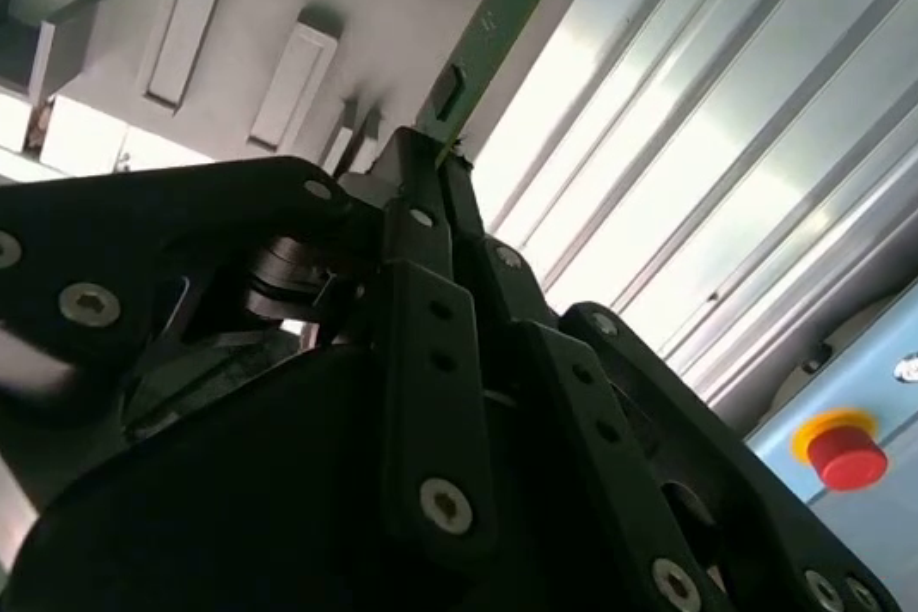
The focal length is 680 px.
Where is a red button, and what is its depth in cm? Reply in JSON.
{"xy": [848, 459], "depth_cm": 29.9}
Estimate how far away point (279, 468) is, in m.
0.07
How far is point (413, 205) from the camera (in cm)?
12.5
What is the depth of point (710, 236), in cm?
31.2
